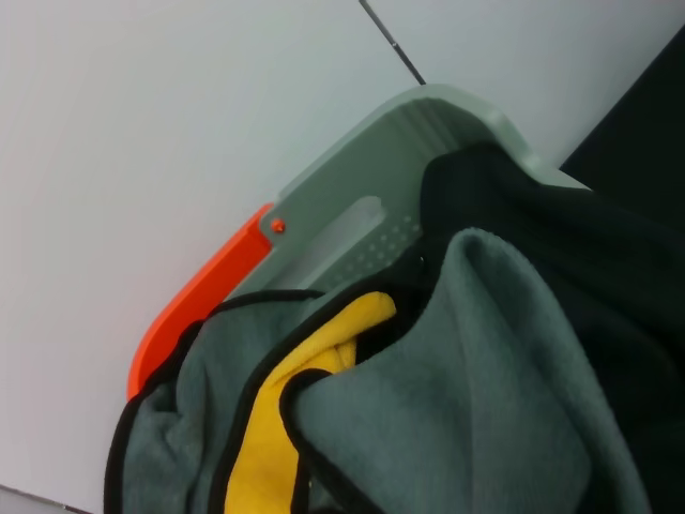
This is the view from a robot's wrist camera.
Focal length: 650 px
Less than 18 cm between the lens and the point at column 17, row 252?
no
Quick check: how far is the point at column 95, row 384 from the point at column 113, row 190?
13.8 cm
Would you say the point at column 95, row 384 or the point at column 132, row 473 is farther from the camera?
the point at column 95, row 384
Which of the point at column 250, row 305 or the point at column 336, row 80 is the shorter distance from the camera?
the point at column 250, row 305
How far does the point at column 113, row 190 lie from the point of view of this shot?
46.2 cm
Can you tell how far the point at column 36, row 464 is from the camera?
45.6 cm
